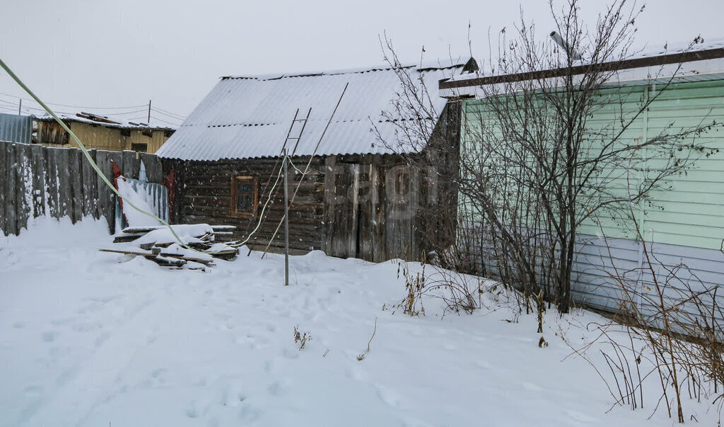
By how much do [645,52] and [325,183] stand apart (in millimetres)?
6010

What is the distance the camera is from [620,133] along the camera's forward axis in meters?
4.65

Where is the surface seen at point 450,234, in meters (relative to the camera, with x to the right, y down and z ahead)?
(1.36, 0.31, 6.34)

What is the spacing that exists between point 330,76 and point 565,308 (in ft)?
28.9

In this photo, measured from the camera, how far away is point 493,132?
6.34 m

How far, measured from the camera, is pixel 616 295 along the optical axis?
5496 millimetres

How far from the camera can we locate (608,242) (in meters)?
5.55

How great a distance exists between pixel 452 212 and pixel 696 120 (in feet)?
10.5

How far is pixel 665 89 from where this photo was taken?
202 inches

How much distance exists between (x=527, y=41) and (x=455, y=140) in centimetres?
243

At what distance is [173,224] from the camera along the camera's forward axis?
431 inches

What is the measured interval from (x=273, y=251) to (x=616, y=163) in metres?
7.19

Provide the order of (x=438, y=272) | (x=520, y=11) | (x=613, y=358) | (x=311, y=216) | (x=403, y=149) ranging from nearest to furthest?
(x=613, y=358) < (x=520, y=11) < (x=438, y=272) < (x=403, y=149) < (x=311, y=216)

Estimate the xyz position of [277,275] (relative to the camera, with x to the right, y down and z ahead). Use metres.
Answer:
(-1.39, 1.03, 6.84)

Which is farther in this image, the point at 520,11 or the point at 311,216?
the point at 311,216

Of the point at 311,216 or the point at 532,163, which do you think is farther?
the point at 311,216

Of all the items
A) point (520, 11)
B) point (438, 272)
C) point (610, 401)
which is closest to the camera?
point (610, 401)

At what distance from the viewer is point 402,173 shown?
8266 millimetres

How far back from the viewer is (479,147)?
6.50 meters

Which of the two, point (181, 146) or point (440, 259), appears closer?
point (440, 259)

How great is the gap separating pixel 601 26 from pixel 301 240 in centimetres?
683

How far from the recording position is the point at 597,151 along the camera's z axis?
5633 mm

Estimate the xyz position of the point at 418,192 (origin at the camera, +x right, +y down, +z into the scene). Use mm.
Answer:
(1093, -412, 8070)
